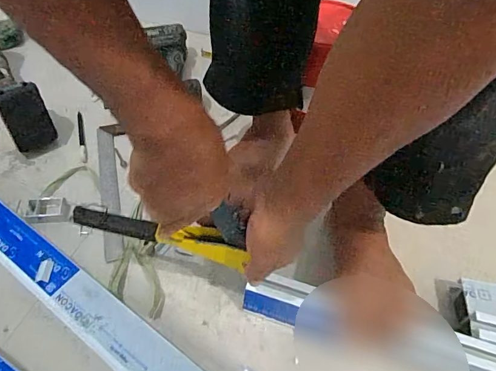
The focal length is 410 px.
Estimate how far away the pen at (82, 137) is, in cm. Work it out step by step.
Opposite edges: (79, 111), (84, 164)
Physical span across the view ~ 10.4 cm
Span in pixels = sqrt((84 - 79)**2 + (164 - 111)**2) = 53 px
Distance from the camera = focal length * physical span / span in pixels = 410 * 10.4 / 53 = 80.5 cm
